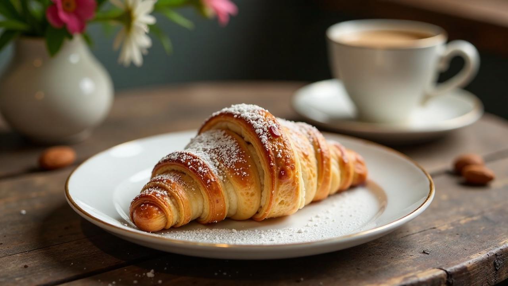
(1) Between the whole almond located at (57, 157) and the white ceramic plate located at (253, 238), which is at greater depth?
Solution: the whole almond
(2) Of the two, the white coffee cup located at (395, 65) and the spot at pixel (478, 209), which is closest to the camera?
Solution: the spot at pixel (478, 209)
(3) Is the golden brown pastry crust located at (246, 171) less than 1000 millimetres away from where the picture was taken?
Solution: yes
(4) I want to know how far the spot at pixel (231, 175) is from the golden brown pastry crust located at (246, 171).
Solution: roughly 8 millimetres
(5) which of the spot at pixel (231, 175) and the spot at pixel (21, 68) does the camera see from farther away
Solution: the spot at pixel (21, 68)
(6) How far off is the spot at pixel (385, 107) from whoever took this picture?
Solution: roughly 627 millimetres
